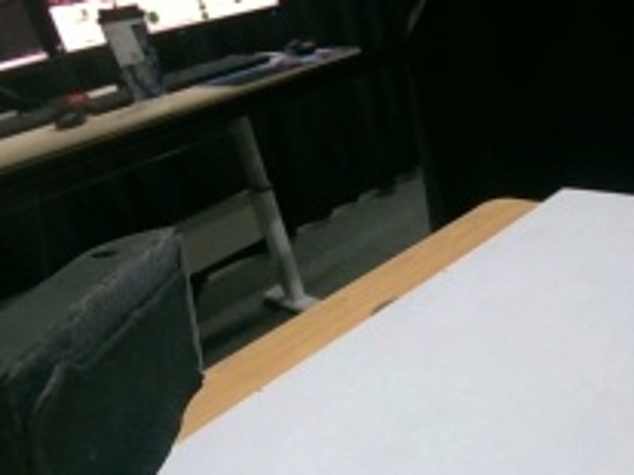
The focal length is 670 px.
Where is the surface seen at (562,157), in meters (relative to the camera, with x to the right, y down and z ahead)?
(0.533, -0.177, 1.396)

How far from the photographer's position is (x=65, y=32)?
1.657 metres

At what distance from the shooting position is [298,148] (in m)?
2.531

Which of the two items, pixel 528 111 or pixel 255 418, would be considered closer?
pixel 255 418

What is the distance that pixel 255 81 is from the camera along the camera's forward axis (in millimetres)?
1425

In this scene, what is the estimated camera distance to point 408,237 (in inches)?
90.91

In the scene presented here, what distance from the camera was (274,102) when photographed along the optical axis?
1332 millimetres

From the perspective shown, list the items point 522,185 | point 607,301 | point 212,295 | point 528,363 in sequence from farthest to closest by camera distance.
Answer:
point 212,295 → point 522,185 → point 607,301 → point 528,363

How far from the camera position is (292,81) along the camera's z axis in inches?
53.13

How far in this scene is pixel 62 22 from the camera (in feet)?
5.410

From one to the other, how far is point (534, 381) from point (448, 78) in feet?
4.030

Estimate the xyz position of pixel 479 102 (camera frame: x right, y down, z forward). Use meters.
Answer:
(0.372, -0.309, 1.506)

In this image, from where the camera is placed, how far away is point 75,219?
6.542 feet

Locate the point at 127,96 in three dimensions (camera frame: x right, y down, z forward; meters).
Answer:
(-0.381, -0.289, 1.503)

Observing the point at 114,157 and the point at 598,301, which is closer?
the point at 598,301

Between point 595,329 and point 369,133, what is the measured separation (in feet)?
7.583

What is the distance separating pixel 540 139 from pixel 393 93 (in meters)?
1.358

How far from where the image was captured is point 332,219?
267.5cm

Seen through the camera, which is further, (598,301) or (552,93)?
(552,93)

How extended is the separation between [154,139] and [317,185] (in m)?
1.422

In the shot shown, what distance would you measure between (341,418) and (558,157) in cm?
114.7

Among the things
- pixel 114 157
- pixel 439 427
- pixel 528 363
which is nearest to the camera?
pixel 439 427

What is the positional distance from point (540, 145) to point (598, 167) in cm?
16.8
